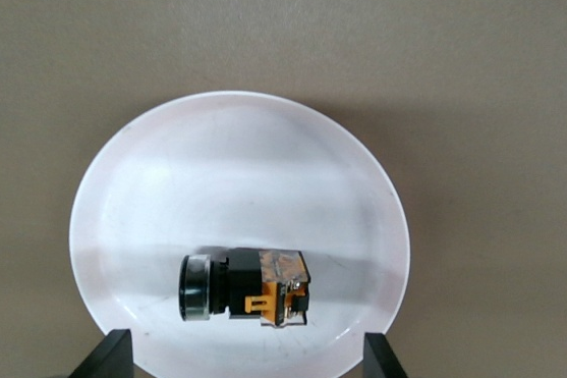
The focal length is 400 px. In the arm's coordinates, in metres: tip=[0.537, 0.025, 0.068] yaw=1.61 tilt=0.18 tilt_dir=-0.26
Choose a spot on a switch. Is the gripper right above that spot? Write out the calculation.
Switch: pixel (245, 286)
Going straight down, the gripper lands at: (258, 296)
Gap right in the picture ~ -0.006 m
Gap up in the picture ~ 0.004 m
Picture right, in the arm's axes = (cos(yaw), sin(yaw)) = (cos(1.61), sin(1.61)) = (-0.039, 0.999)
Picture up, in the arm's axes = (-sin(yaw), cos(yaw)) = (-0.999, -0.039)
Move = gap right * picture right + gap up * picture up = -0.006 * (-0.039, 0.999) + 0.004 * (-0.999, -0.039) = (-0.004, -0.006) m
Goal = tip + move = (0.537, 0.025) + (-0.004, -0.006) = (0.533, 0.019) m
Length of the move = sqrt((-0.004)**2 + (-0.006)**2) = 0.007 m
Lined up (within 0.02 m)? 0.007 < 0.02, so yes
